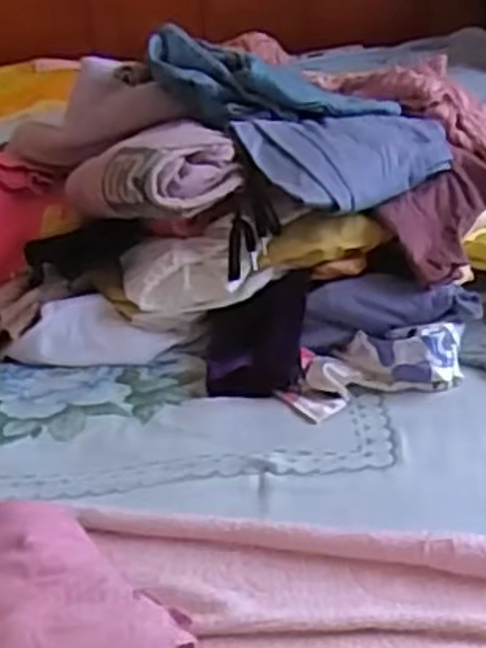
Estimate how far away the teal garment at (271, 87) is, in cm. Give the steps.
Edge pixels: (158, 28), (400, 114)
Actual size ≈ 31.5 cm
Size in pixels = √((400 - 158)² + (114 - 28)²) = 257 px
Focal length ≈ 880 px
Depth = focal length × actual size / size in pixels = 880 × 31.5 / 257 = 107.9 cm
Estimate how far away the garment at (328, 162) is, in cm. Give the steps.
Edge pixels: (255, 165), (453, 158)
Actual size ≈ 23.7 cm
Size in pixels = √((453 - 255)² + (165 - 158)²) = 198 px
Depth = focal length × actual size / size in pixels = 880 × 23.7 / 198 = 105.3 cm
